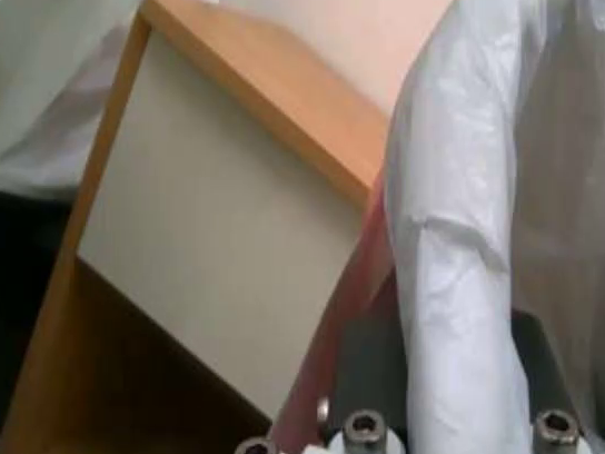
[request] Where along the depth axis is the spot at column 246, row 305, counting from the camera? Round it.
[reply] 41 centimeters.
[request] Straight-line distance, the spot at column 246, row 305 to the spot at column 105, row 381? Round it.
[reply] 28 centimeters.
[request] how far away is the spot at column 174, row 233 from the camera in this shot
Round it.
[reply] 42 centimeters.
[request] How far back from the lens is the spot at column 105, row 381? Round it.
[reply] 61 centimeters.
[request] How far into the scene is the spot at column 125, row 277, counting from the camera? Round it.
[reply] 44 centimeters.
